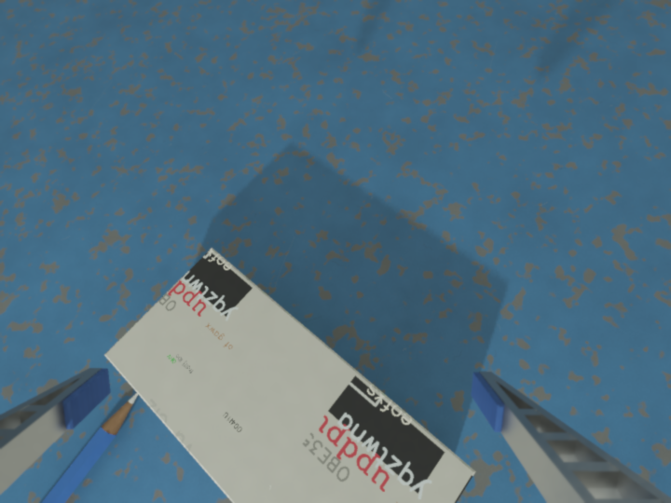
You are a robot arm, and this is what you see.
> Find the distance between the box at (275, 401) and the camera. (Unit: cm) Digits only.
16.1
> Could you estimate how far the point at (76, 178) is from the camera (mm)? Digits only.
281
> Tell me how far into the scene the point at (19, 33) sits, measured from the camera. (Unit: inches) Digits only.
14.2
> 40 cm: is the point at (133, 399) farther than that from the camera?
no
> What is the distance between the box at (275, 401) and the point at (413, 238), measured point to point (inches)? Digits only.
5.0
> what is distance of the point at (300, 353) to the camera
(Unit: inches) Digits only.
6.6
